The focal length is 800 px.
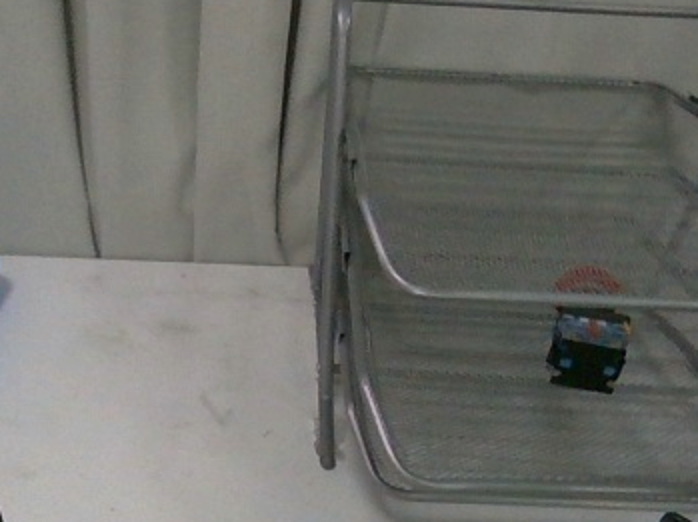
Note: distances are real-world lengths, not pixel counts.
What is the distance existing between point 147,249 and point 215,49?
195 mm

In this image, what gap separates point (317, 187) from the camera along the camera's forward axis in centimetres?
70.4

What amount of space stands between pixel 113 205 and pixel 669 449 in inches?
18.61

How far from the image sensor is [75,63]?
2.082 feet

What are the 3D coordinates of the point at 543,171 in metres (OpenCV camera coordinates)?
(0.161, -0.074, 0.713)

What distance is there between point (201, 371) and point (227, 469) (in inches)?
4.29

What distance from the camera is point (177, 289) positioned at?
0.683 m

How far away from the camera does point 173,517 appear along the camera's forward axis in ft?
1.444

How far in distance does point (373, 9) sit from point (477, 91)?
0.360 feet

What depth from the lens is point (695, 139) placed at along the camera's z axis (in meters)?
0.711

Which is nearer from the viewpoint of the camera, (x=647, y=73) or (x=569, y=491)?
(x=569, y=491)

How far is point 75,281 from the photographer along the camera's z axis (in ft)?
2.225

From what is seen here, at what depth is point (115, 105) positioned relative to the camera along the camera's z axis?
643mm

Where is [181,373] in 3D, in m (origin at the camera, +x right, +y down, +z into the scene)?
(-0.122, 0.081, 0.569)

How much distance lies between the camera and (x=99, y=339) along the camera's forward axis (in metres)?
0.600

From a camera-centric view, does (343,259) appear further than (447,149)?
No
